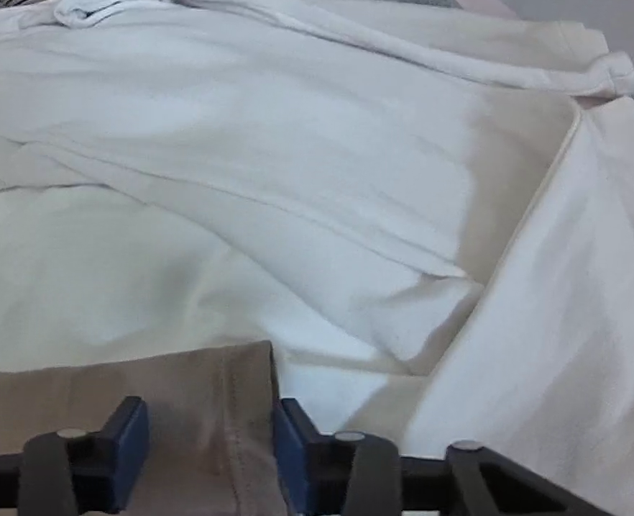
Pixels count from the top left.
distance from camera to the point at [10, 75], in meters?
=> Roughly 0.234m.
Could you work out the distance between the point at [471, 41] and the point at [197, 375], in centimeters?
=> Roughly 23.4cm.
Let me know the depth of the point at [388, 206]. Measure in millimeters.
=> Roughly 196mm.
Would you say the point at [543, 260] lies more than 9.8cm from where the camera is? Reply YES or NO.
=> YES.
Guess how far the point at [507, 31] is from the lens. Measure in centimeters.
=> Roughly 28.5cm.
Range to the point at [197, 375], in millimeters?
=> Roughly 146mm.
